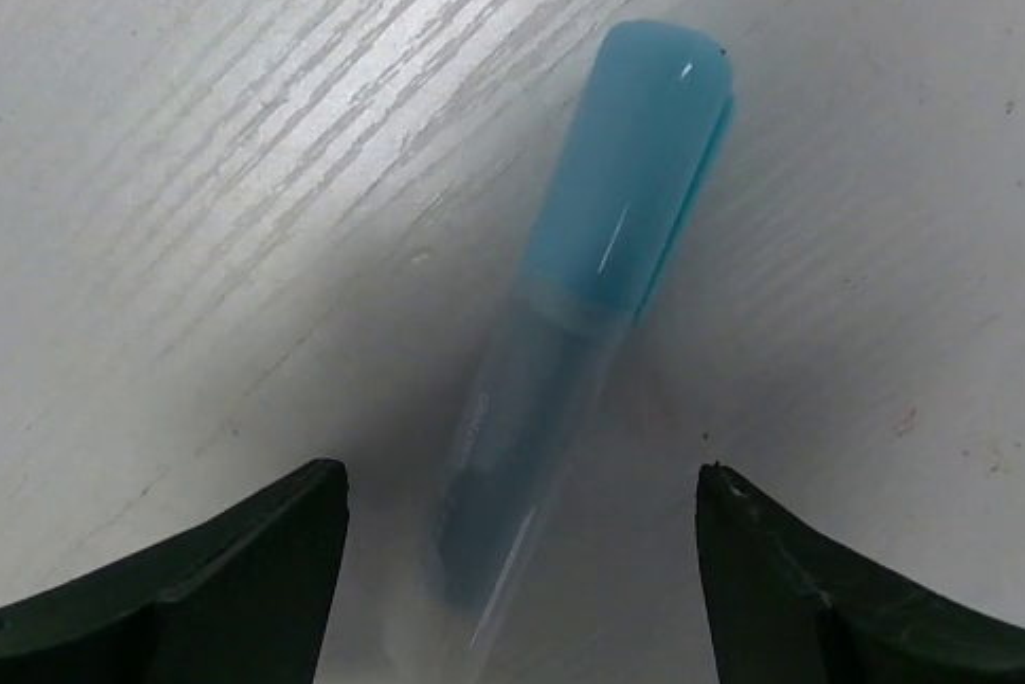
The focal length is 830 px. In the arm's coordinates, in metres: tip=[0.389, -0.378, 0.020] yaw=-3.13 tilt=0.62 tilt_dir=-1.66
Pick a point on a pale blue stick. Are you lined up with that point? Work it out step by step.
Pale blue stick: at (617, 210)
Going straight down, the gripper lands at: (517, 480)
Error right in the picture ≈ 0.016 m
Error up in the picture ≈ 0.048 m
Picture right, in the arm's axes = (cos(yaw), sin(yaw)) = (cos(-3.13), sin(-3.13)) = (-1.000, -0.012)
Picture up, in the arm's axes = (-sin(yaw), cos(yaw)) = (0.012, -1.000)
Move = error right × picture right + error up × picture up = 0.016 × (-1.000, -0.012) + 0.048 × (0.012, -1.000) = (-0.015, -0.048) m
Goal = tip + move = (0.389, -0.378) + (-0.015, -0.048) = (0.374, -0.426) m
Length of the move = √((-0.015)² + (-0.048)²) = 0.050 m
Lined up (within 0.02 m)? 0.050 ≥ 0.02, so no
